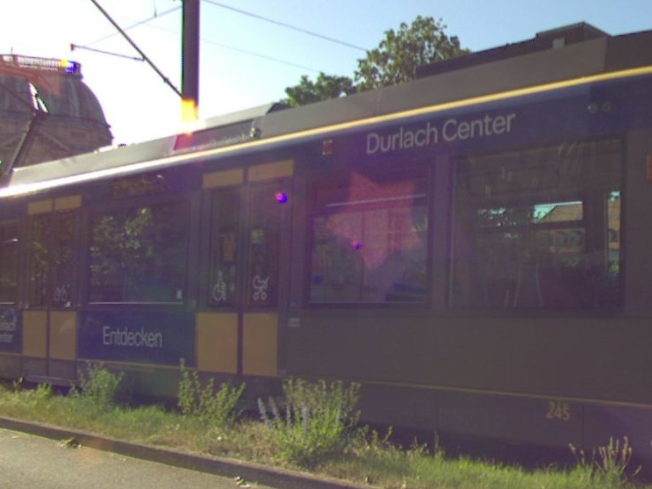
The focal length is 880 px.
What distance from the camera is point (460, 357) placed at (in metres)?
6.92

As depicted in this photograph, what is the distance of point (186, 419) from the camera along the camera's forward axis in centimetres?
977

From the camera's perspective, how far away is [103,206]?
11.3 metres

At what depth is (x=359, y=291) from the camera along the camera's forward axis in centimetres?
837

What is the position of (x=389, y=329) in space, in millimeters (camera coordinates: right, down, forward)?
(556, 713, 7513)

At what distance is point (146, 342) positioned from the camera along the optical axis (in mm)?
10334

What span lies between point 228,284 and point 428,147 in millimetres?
3016

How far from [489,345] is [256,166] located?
3417mm

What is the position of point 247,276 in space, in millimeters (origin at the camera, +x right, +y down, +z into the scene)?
(-768, 326, 9062)

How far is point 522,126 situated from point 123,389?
608 cm

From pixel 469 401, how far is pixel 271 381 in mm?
2415

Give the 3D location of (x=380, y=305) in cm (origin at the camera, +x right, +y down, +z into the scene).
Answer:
(48, 52, 758)

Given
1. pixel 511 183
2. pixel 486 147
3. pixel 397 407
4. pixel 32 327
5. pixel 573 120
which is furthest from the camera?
pixel 32 327

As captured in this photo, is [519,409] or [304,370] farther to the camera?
[304,370]

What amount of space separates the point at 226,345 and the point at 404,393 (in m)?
2.55

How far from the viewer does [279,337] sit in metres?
8.59

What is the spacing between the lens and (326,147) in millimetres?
8302

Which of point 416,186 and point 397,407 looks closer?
point 397,407

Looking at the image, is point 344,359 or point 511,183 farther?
point 511,183

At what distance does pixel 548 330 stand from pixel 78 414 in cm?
601

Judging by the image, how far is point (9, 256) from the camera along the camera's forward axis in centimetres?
1329

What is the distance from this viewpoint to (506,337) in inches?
259

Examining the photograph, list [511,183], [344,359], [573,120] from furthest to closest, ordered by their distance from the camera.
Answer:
[511,183] → [344,359] → [573,120]
